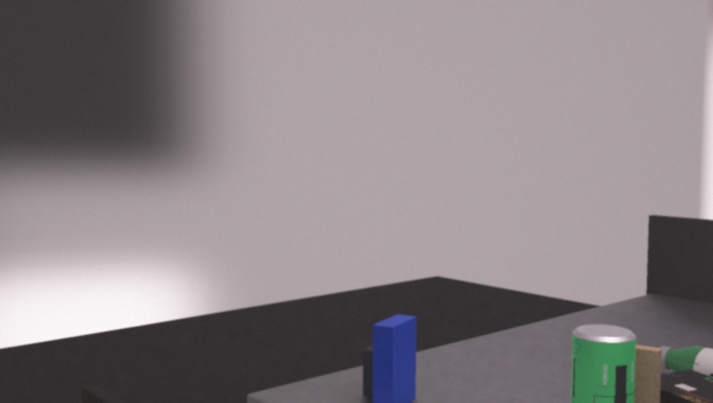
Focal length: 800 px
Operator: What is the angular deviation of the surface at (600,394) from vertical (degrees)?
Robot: 0
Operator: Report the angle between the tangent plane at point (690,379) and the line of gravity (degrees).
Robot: 90
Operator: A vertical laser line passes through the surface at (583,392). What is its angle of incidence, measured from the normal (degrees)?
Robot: 90
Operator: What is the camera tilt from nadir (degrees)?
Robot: 85
